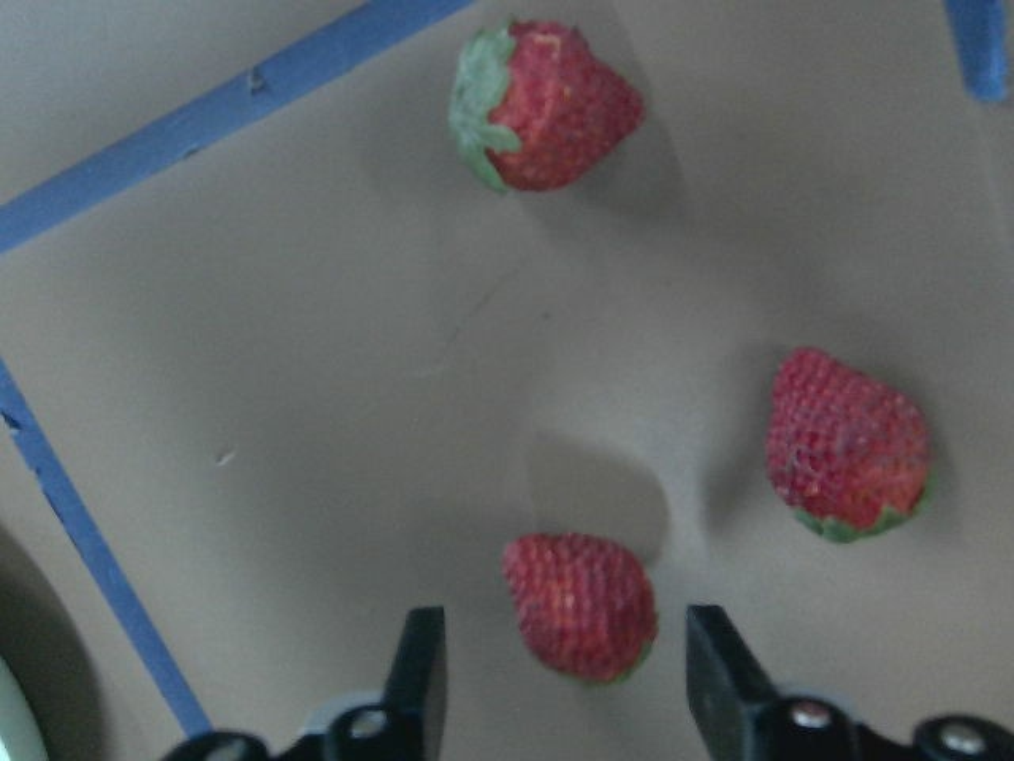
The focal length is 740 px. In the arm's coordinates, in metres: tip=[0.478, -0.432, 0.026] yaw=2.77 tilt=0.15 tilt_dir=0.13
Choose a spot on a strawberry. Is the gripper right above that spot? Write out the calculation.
Strawberry: at (541, 110)
Going straight down, the gripper lands at: (566, 641)
Gap right in the image ≈ -0.002 m
Gap up in the image ≈ 0.109 m
Image right, in the arm's axes = (cos(yaw), sin(yaw)) = (cos(2.77), sin(2.77)) = (-0.932, 0.363)
Image up, in the arm's axes = (-sin(yaw), cos(yaw)) = (-0.363, -0.932)
Move = gap right · image right + gap up · image up = -0.002 · (-0.932, 0.363) + 0.109 · (-0.363, -0.932) = (-0.038, -0.102) m
New position = tip + move = (0.478, -0.432) + (-0.038, -0.102) = (0.440, -0.534) m
Distance to move = √((-0.038)² + (-0.102)²) = 0.109 m
Lined up (within 0.02 m)? 0.109 ≥ 0.02, so no
